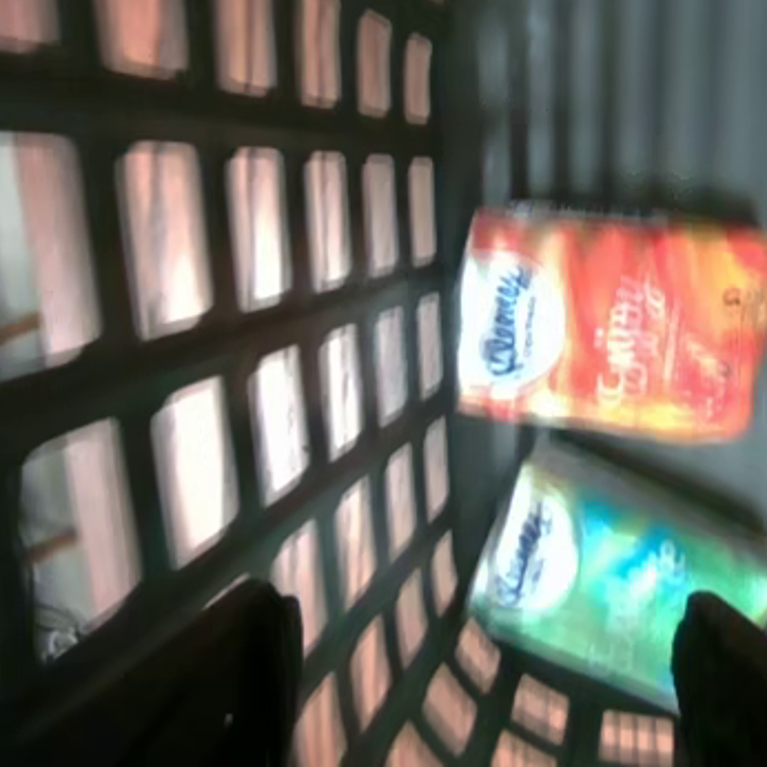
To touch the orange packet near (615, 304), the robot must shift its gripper 3 centimetres to the right, 1 centimetre up and 9 centimetres forward.
